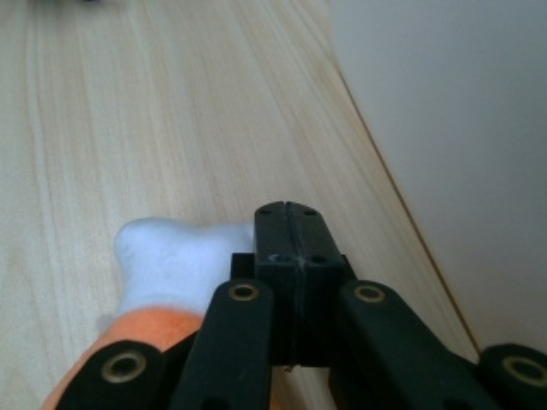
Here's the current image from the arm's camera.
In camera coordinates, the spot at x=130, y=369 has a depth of 55 millimeters.
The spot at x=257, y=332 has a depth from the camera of 61 millimeters.
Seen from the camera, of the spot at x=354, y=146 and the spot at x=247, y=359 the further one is the spot at x=354, y=146.
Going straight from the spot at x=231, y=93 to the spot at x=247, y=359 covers 140 millimeters.
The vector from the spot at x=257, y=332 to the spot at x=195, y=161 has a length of 107 millimeters.
